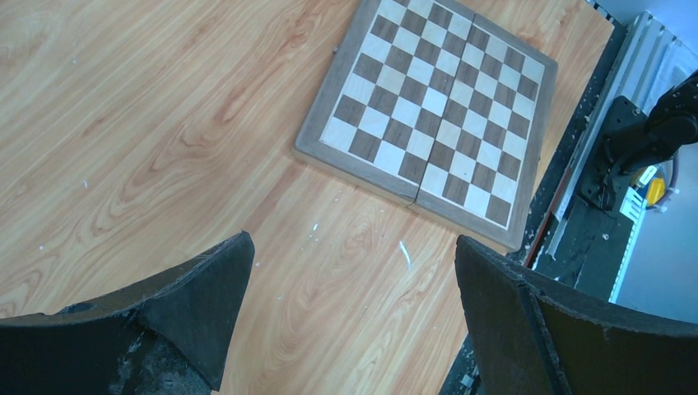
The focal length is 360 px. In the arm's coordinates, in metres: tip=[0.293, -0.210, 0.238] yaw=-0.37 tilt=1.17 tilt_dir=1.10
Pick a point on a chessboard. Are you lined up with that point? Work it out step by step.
Chessboard: pixel (422, 127)
Spot straight below the gripper: (299, 273)
Offset right in the picture: about 0.130 m
Offset up in the picture: about 0.169 m
Picture right, in the arm's axes = (cos(yaw), sin(yaw)) = (cos(-0.37), sin(-0.37)) = (0.932, -0.362)
Picture up, in the arm's axes = (-sin(yaw), cos(yaw)) = (0.362, 0.932)
Move = offset right * picture right + offset up * picture up = 0.130 * (0.932, -0.362) + 0.169 * (0.362, 0.932) = (0.182, 0.110) m
New position = tip + move = (0.293, -0.210) + (0.182, 0.110) = (0.475, -0.100) m
Distance to move = sqrt(0.182^2 + 0.110^2) = 0.213 m
Lined up (within 0.02 m)? 0.213 >= 0.02, so no
